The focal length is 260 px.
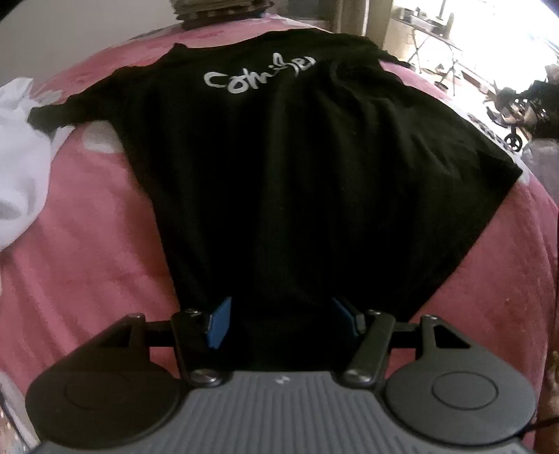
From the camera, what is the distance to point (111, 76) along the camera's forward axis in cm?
27.7

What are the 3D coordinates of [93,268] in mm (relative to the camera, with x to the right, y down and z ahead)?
(-141, 19, 166)

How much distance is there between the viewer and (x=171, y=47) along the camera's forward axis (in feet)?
1.378

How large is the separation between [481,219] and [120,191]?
345 millimetres

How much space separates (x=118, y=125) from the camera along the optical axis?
0.817ft

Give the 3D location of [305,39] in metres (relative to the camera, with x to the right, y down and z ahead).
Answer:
(0.051, -0.362, 0.360)

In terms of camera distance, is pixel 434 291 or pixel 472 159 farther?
pixel 472 159

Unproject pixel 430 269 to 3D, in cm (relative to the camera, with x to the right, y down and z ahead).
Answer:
(11.7, 1.9, 17.7)

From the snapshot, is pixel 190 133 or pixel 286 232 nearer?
pixel 286 232

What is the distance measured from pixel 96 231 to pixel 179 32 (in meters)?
0.636

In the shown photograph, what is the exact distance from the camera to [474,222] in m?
0.199

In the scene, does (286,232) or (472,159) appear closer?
(286,232)

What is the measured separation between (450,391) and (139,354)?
8.9 cm

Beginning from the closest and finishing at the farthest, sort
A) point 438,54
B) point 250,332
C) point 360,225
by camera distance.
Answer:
point 250,332, point 360,225, point 438,54

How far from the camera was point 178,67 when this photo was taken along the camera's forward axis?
311mm

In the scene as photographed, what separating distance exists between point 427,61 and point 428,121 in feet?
8.037

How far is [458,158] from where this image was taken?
0.232 metres

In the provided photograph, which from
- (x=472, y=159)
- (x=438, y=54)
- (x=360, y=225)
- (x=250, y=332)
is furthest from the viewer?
(x=438, y=54)

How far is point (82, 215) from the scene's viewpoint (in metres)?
0.189

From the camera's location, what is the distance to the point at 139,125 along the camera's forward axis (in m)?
0.247

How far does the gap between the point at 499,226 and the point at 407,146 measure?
13.4 cm

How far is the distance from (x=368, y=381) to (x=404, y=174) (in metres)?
0.194

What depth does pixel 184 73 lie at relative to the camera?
0.979 ft
